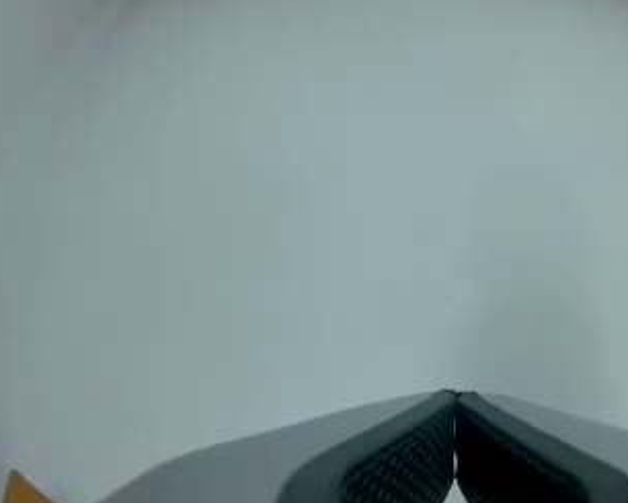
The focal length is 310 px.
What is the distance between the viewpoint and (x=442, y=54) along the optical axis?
63.3 cm

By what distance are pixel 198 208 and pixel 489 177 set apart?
0.573 m

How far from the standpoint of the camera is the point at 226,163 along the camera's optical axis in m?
0.675

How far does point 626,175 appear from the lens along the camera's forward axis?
1.323 ft

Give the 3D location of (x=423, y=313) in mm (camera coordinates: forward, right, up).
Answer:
(464, 167, -100)

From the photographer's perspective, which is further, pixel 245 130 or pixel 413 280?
pixel 245 130

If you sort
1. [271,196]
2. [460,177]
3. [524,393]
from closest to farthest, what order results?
[524,393] → [460,177] → [271,196]

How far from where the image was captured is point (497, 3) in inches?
26.00

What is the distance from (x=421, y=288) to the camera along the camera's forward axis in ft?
1.563

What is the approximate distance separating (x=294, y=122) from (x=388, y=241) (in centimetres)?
34.4

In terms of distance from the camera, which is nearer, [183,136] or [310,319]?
[310,319]

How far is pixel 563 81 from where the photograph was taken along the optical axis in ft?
1.695

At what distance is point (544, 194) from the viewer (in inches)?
17.86

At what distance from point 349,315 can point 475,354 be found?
0.209 metres

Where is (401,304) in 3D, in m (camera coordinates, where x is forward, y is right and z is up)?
(0.479, 0.134, -0.087)

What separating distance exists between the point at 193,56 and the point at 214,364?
81.2 centimetres

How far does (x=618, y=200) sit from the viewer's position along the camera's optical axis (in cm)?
39.7

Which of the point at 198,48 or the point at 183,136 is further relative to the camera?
the point at 198,48

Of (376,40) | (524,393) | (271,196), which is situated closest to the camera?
(524,393)

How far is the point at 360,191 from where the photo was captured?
22.25 inches

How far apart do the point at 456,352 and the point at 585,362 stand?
224mm

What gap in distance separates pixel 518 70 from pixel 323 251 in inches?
24.55

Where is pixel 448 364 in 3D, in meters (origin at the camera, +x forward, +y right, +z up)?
(0.427, 0.193, -0.178)
